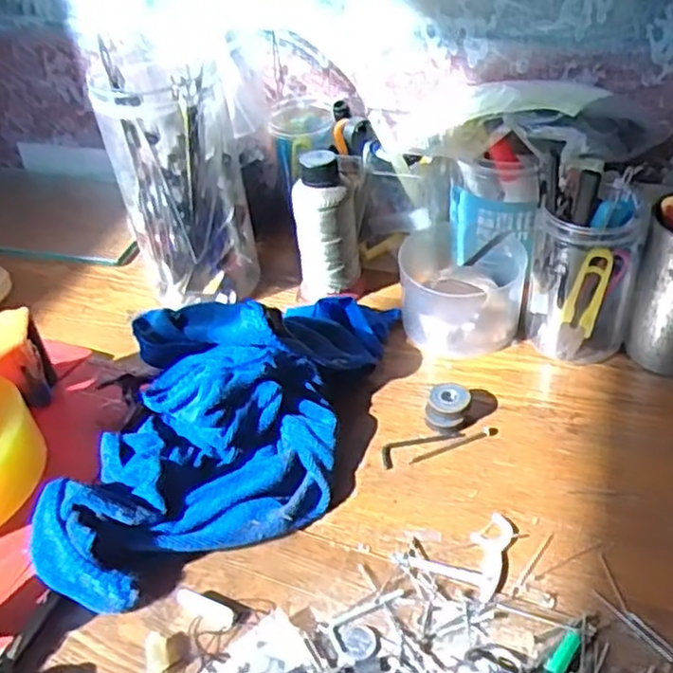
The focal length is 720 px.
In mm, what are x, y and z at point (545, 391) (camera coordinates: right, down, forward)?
(151, 39, 516)

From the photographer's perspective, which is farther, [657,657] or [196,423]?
[196,423]

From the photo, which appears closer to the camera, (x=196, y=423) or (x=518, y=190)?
(x=196, y=423)

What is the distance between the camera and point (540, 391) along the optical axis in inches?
20.30

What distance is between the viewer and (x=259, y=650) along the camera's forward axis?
0.371m

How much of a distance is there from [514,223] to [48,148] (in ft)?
1.910

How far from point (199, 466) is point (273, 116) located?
34.7 cm

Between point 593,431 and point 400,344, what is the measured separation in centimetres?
16.1

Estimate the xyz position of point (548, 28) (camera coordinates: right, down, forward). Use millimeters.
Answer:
(170, -246, 573)

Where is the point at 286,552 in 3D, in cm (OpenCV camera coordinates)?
(-3.0, 12.9, 42.9)

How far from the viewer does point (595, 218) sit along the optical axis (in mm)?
484

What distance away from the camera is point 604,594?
0.390 m

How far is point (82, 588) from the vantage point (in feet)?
1.300

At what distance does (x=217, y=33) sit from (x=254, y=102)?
7.1cm

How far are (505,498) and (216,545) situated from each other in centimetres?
17.9

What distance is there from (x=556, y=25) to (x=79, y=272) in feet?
1.553

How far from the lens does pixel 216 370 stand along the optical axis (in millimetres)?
462

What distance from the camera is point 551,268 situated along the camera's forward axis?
1.658 feet

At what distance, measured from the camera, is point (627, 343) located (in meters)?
0.532

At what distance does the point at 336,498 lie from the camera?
1.489 feet

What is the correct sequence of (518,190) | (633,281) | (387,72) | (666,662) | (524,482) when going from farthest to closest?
(387,72) → (518,190) → (633,281) → (524,482) → (666,662)

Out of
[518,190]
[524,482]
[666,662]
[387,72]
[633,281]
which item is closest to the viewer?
[666,662]
